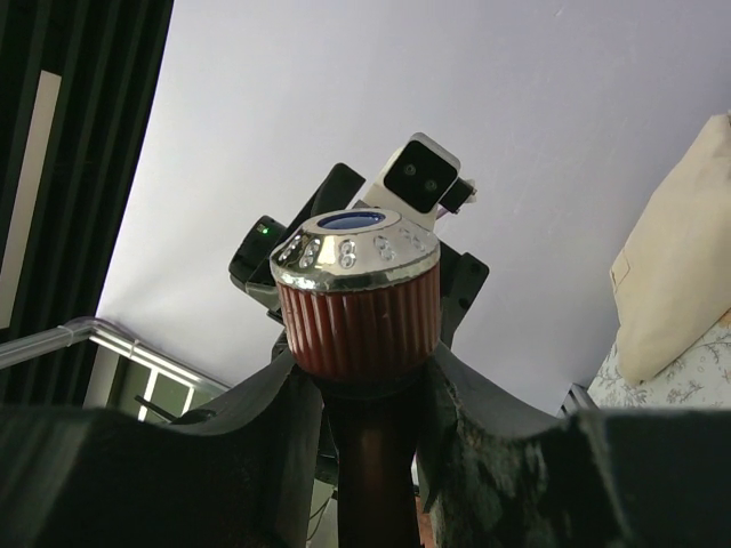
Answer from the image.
Estimate, in the real 3D scene, the distance from the surface at (x=26, y=263) to the ribbed red knob @ (x=360, y=308). Tell me briefly.

Roughly 2555 mm in a straight line.

Estimate depth: the ribbed red knob @ (x=360, y=308). Tell me briefly.

95 mm from the camera.

I want to know how far the surface at (x=101, y=159) is from the camera. Tell me briefly.

I'd say 2151 mm.

Could you estimate how far the surface at (x=523, y=21) is from the camera? Tell me briefly.

That's 679 mm.

